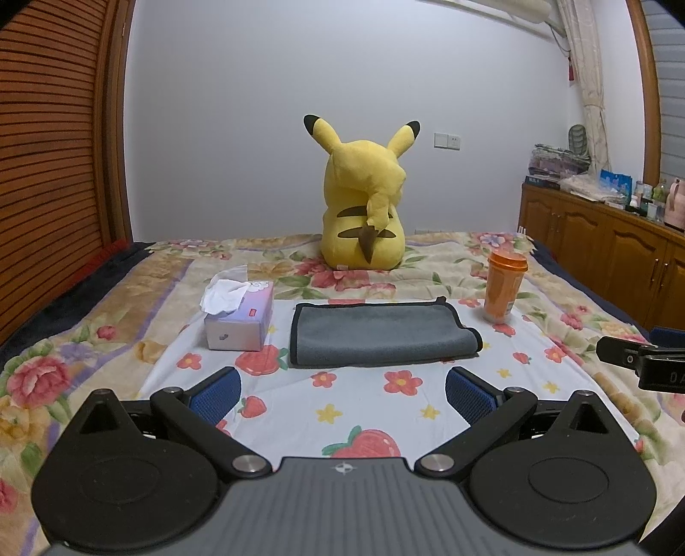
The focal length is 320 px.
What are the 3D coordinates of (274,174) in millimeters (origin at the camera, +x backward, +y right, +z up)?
(-1658, -398, 679)

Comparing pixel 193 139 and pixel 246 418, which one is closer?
pixel 246 418

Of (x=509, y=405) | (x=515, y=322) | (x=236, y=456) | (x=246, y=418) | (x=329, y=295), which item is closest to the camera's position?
(x=236, y=456)

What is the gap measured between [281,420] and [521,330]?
471 millimetres

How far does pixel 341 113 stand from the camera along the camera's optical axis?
1556mm

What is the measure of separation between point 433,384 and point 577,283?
0.786m

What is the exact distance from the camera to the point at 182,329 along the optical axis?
0.525 metres

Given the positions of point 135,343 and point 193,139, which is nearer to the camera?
point 135,343

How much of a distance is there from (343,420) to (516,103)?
2133mm

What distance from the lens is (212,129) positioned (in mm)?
1498

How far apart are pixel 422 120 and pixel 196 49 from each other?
4.603 feet

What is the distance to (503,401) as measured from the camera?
9.1 cm

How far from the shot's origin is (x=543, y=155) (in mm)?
1561

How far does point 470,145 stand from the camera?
167.8 cm

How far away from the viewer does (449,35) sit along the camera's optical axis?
4.481ft

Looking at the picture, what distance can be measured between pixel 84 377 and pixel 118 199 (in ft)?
5.249

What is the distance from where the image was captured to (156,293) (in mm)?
632

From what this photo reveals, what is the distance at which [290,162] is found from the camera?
5.380 ft

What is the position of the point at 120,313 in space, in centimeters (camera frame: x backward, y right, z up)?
(-53.2, -46.1, -3.6)

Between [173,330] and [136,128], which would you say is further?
[136,128]

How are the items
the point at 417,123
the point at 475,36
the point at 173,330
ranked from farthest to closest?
the point at 475,36 > the point at 417,123 > the point at 173,330

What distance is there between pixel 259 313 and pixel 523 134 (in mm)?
2050

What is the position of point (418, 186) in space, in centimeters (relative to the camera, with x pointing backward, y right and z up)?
(-177.7, 42.6, 64.9)
